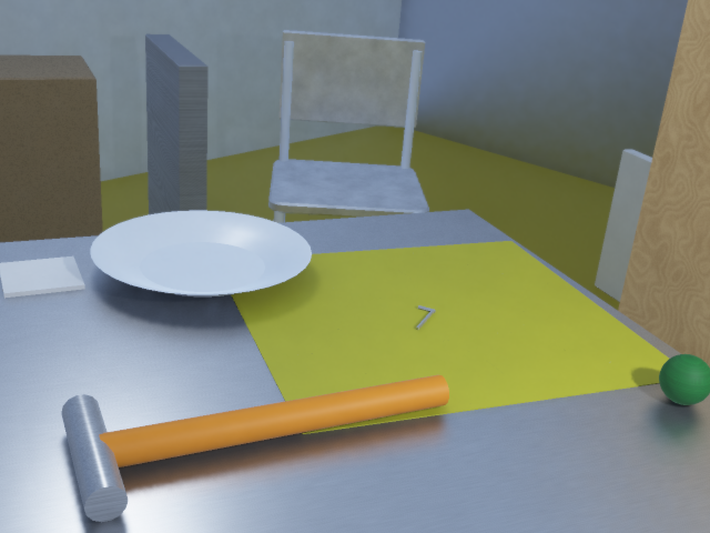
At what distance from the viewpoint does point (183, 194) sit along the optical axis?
250.1 cm

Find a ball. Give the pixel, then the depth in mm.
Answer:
(686, 379), 698 mm

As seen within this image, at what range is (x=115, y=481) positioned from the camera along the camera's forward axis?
531 millimetres

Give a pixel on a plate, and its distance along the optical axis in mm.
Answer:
(201, 252), 925 mm

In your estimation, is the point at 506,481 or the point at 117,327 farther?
the point at 117,327

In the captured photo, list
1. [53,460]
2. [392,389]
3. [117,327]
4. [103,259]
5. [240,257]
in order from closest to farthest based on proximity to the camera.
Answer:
[53,460]
[392,389]
[117,327]
[103,259]
[240,257]

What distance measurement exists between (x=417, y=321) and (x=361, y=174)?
1.756 meters

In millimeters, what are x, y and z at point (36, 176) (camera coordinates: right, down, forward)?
(-711, -202, 1885)

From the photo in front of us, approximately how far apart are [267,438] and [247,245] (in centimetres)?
36.6

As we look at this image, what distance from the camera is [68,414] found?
0.597 meters

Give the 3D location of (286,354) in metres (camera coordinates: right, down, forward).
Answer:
(-0.060, 0.077, 0.743)

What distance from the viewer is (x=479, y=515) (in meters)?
0.568

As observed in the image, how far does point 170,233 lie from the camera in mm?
951

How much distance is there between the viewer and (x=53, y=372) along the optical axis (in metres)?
0.688

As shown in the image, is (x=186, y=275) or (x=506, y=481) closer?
(x=506, y=481)

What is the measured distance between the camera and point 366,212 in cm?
228.1

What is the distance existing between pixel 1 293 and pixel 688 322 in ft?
2.993

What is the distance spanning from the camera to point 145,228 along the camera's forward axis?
94.3 centimetres

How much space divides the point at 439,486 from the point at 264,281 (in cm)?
33.5

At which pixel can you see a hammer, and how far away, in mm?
[220,432], 596 mm

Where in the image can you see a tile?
(40,277)
